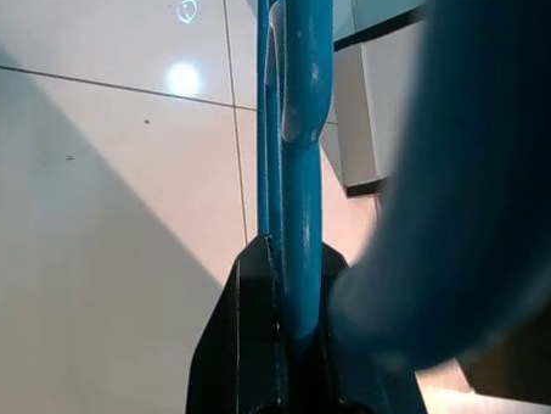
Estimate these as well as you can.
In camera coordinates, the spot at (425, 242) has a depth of 0.071 meters.
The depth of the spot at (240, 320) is 0.074 meters.
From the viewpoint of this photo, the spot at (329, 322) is 0.076 meters away.
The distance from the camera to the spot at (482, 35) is 0.060 meters.
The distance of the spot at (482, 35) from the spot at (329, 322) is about 0.044 meters.
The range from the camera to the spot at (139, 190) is 0.790 meters.
